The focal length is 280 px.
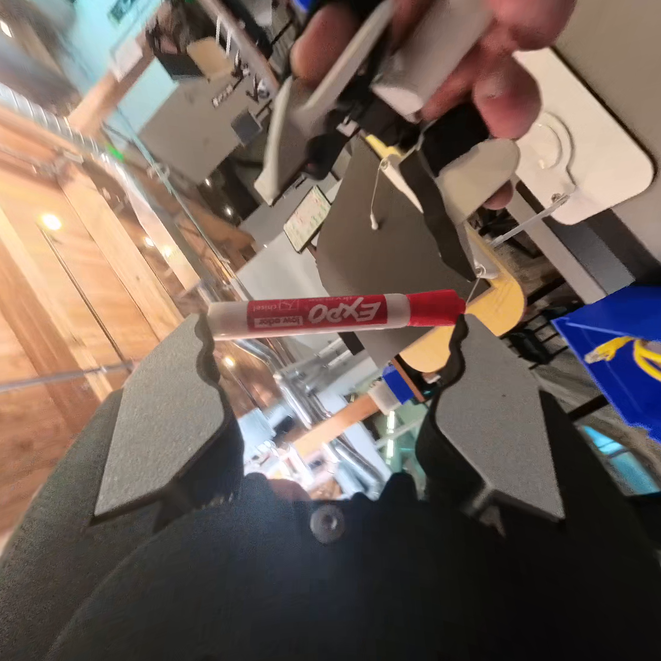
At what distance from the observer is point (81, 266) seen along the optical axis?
3.13m

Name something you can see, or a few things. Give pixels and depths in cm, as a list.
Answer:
- red marker (334, 314): 12.8 cm

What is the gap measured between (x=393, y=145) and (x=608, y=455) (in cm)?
419.2

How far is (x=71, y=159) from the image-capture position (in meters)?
3.59

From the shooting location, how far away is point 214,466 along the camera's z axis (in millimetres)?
67

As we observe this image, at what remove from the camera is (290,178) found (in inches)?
4.21

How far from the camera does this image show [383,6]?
9.3 cm

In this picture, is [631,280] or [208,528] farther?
[631,280]

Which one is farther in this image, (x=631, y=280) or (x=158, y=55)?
(x=158, y=55)

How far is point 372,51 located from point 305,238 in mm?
1512

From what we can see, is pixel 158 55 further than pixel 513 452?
Yes

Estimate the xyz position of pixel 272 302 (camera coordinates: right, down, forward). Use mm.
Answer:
(-27, -13, 128)

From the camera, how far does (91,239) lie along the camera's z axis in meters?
3.52

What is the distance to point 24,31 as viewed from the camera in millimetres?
4270

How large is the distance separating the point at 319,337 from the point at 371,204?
4.48 metres

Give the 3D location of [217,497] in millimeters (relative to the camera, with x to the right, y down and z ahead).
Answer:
(-29, 43, 71)

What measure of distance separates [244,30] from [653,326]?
253.7 centimetres

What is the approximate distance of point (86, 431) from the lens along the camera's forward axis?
2.72 inches
